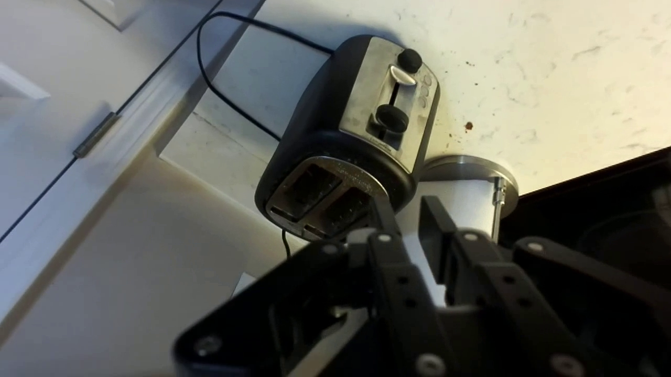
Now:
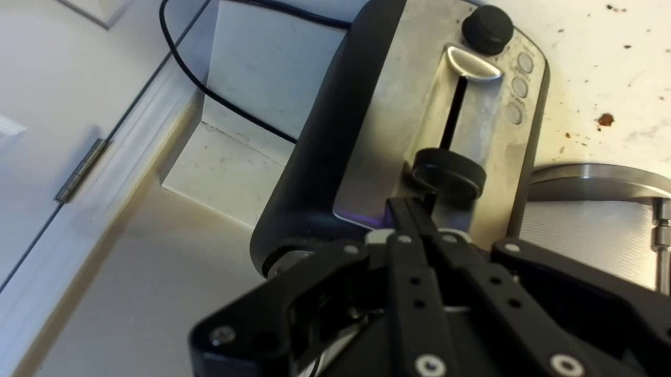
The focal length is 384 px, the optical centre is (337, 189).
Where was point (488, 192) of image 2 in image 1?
[409, 136]
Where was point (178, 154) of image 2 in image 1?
[173, 134]
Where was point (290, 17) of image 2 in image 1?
[296, 43]
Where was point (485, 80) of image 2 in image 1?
[408, 85]
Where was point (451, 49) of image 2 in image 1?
[392, 67]
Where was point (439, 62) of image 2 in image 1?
[388, 74]
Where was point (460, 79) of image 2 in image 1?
[396, 84]
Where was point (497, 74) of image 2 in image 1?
[413, 83]
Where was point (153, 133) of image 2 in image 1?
[154, 115]
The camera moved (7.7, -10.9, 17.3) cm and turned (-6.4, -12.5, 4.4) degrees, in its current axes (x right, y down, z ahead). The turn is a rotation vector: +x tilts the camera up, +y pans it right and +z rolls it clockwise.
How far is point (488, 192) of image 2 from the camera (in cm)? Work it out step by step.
Match in image 1: (409, 136)
Lens distortion: small
Without the rotation = (409, 136) rotated by (6.4, 12.5, -4.4) degrees = (497, 77)
Parallax in y = 77 - 192 = -115 px
Pixels from centre = 77 - 189 = -112 px
Depth = (focal length * move down - pixels from centre * move ahead) / parallax = (384 * (-10.9) - (-112) * 17.3) / (-115) = (-4185.6 - (-1937.6)) / (-115) = -2248 / (-115) = 19.5 cm
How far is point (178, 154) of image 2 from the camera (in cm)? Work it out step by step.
Match in image 1: (173, 134)
Lens distortion: small
Without the rotation = (173, 134) rotated by (6.4, 12.5, -4.4) degrees = (258, 104)
Parallax in x = 258 - 178 = 80 px
Pixels from centre = 258 - 337 = -79 px
Depth = (focal length * move right - pixels from centre * move ahead) / parallax = (384 * 7.7 - (-79) * 17.3) / 80 = (2956.8 - (-1366.7)) / 80 = 4323.5 / 80 = 54.0 cm
